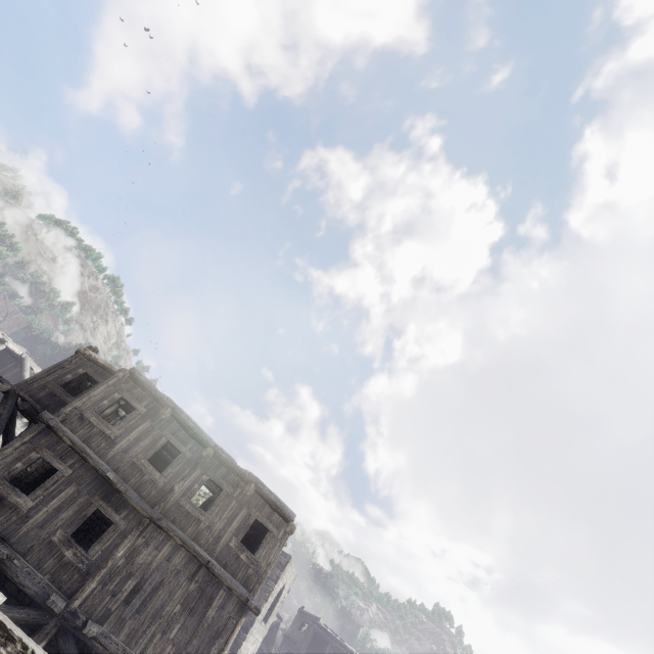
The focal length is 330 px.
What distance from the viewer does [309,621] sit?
36.3 m

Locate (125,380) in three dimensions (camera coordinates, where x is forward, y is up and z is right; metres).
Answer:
(12.41, -2.04, -7.66)

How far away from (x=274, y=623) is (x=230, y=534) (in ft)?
126

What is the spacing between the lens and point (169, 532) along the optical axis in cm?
1091

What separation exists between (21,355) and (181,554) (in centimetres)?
2780

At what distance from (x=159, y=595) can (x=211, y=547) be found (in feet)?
5.94

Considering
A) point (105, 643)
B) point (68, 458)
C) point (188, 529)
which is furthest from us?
point (188, 529)

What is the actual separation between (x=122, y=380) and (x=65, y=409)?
1.86m

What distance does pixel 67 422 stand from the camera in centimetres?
1097

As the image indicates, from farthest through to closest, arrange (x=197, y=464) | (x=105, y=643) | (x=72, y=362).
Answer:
(x=72, y=362) > (x=197, y=464) > (x=105, y=643)

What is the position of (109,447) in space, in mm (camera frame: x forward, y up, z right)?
(11258, -4134, -7476)

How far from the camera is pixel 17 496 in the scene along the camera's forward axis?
9.55 metres

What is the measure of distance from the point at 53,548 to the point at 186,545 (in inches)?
144

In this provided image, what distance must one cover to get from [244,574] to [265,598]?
18.2 m

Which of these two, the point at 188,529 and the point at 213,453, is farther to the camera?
the point at 213,453

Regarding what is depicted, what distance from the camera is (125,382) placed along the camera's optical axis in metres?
12.4

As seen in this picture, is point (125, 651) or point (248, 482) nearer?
point (125, 651)

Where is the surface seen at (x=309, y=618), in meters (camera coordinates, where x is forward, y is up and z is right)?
(36.56, -32.62, -2.00)

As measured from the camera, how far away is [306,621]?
120 feet

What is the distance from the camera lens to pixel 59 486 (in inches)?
400

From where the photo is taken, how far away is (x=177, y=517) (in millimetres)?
11312

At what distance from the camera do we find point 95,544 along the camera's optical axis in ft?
32.6

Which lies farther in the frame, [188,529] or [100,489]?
[188,529]
